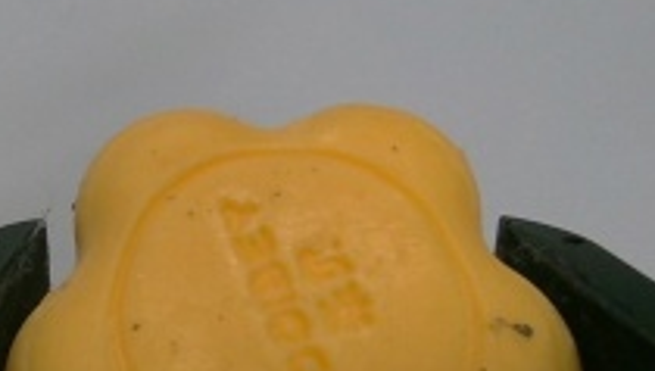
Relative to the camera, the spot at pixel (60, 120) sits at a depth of 21.1 cm.
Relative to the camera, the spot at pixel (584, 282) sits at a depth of 8.6 cm.
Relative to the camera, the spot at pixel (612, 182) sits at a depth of 23.4 cm.
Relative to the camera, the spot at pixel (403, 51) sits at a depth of 25.0 cm.
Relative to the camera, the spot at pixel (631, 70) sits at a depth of 26.1 cm.
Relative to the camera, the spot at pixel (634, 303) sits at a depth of 8.1 cm.
